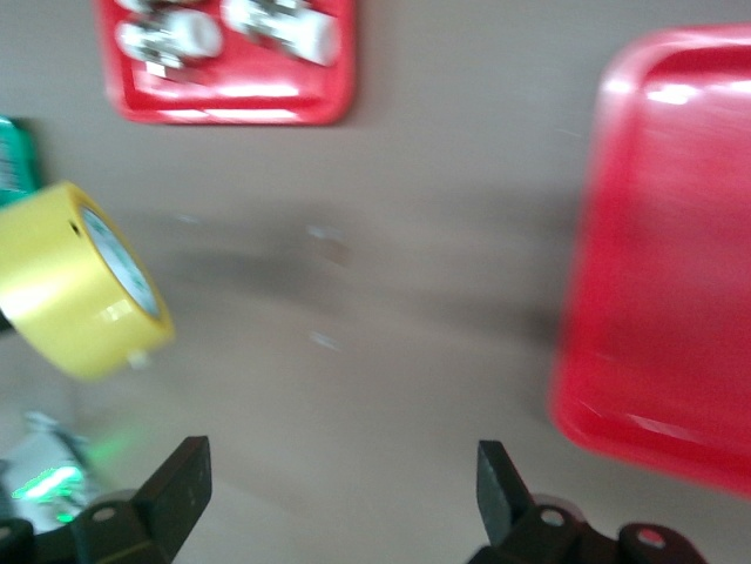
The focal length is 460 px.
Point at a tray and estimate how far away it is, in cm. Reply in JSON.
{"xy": [668, 270], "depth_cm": 35.8}
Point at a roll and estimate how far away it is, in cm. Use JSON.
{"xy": [69, 283], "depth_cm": 26.4}
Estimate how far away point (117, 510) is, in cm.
10.7
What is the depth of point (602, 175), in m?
0.336
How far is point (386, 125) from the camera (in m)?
0.432
